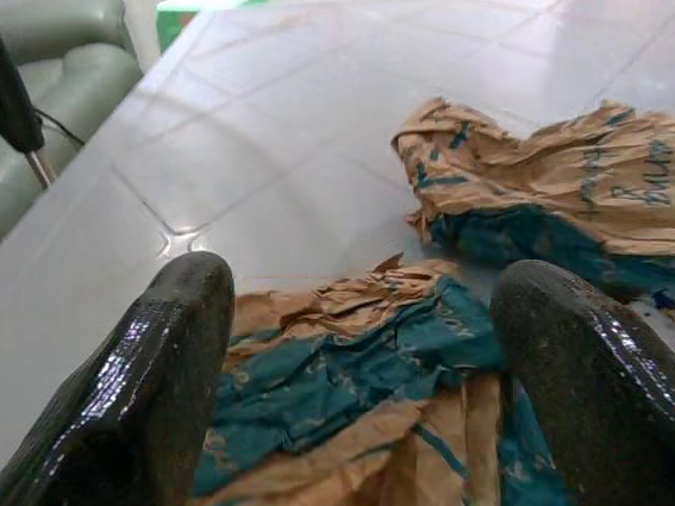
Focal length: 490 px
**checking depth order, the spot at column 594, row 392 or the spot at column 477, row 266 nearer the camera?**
spot at column 594, row 392

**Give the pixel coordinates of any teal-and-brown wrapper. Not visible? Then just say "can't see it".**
column 351, row 372

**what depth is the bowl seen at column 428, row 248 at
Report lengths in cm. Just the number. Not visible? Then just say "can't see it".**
can't see it

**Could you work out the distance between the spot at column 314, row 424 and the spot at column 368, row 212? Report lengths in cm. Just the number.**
13.4

